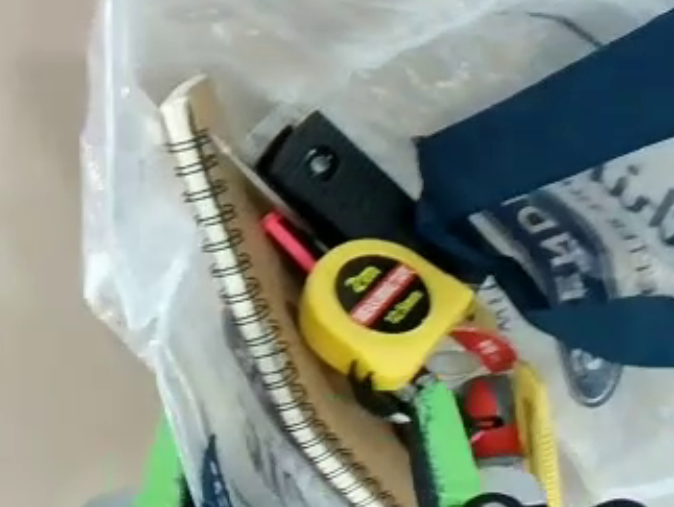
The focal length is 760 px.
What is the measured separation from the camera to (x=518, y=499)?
0.366 feet

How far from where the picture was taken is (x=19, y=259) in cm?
33.5

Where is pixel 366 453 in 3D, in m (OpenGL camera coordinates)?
(0.009, -0.063, -0.231)

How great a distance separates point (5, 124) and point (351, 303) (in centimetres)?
19.4

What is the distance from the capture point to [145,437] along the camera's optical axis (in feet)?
1.16

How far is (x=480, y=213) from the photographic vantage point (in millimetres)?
273

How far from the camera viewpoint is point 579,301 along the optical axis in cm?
28.2

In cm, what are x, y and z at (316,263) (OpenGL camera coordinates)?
(-0.7, -0.4, -26.4)

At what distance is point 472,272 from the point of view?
0.981 feet

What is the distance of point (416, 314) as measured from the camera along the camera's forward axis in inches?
10.32

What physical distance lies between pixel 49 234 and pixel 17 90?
70 millimetres

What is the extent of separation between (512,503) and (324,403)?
0.12 metres

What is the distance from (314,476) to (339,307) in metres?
0.06

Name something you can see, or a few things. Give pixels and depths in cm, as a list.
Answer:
- round yellow tape measure (387, 309): 25.7 cm
- tan spiral notebook (307, 391): 22.2 cm

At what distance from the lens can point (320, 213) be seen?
0.27m
